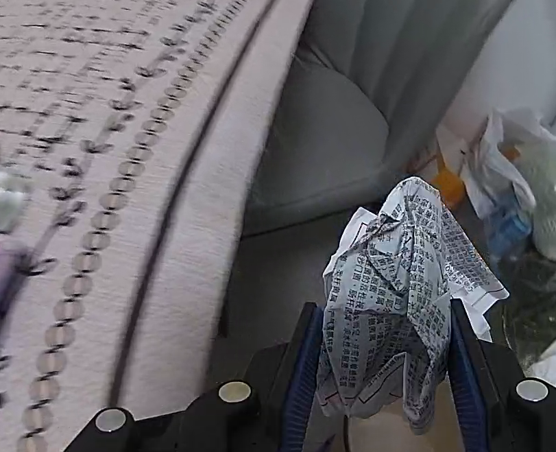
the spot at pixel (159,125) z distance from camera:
234 millimetres
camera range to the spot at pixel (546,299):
734 millimetres
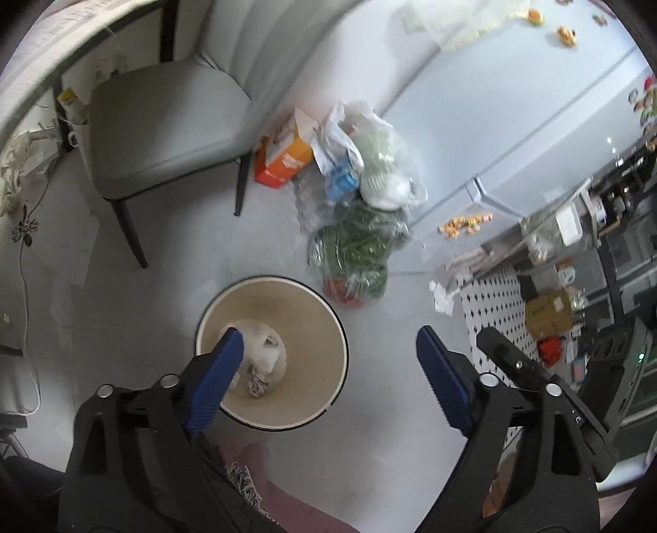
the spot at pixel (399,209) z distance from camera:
716 millimetres
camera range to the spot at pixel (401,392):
913 millimetres
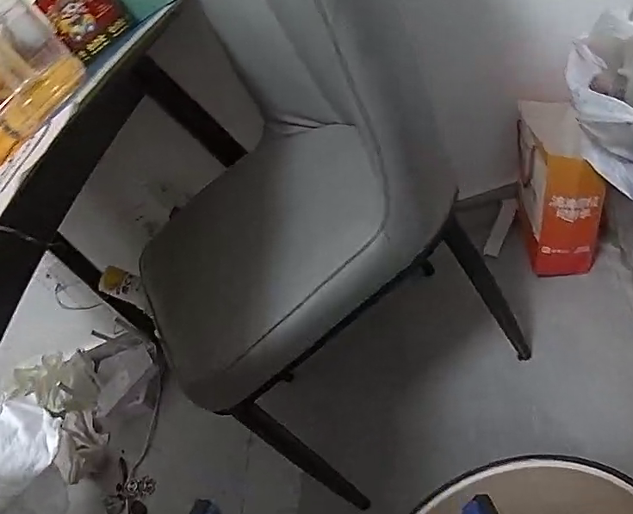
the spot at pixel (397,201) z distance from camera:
561 millimetres
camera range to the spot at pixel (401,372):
966 millimetres
